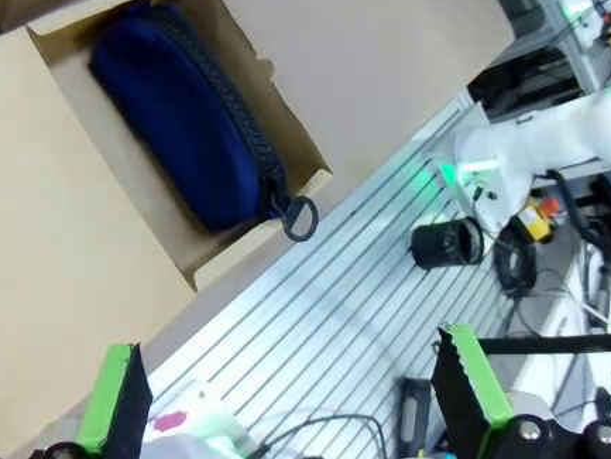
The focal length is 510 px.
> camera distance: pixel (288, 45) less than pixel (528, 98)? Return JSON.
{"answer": true}
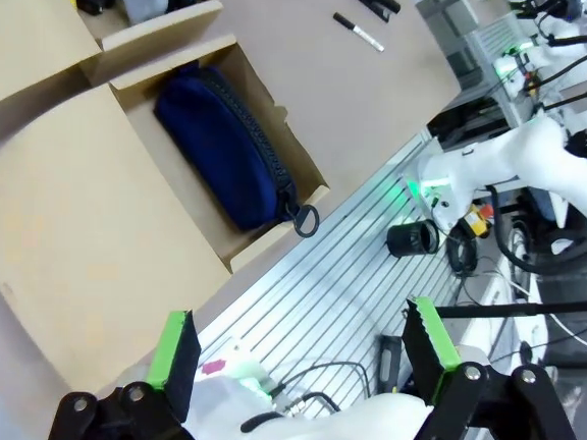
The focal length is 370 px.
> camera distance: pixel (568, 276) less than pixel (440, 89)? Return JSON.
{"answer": false}
